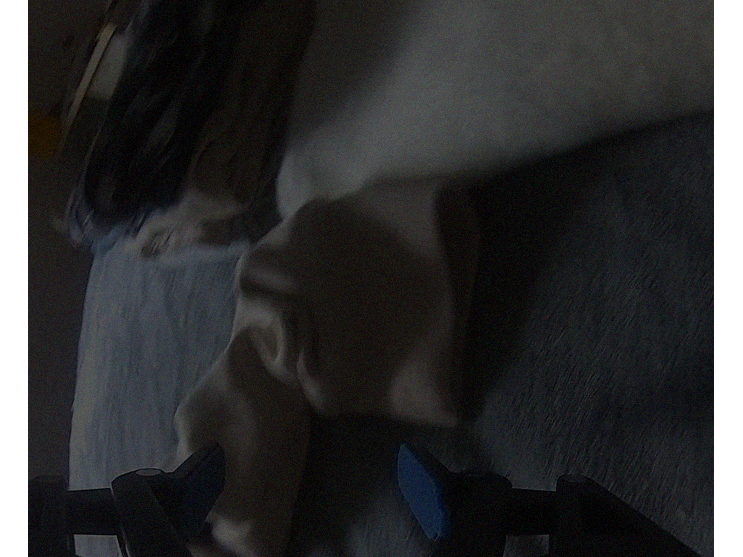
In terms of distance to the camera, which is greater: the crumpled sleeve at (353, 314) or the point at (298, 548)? the point at (298, 548)
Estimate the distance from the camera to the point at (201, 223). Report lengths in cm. 30.4 centimetres
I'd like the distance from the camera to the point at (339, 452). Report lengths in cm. 22.9 centimetres
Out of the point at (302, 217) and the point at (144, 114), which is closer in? the point at (302, 217)
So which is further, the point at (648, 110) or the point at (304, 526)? the point at (304, 526)
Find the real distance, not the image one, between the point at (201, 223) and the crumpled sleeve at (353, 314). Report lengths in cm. 16.5 centimetres
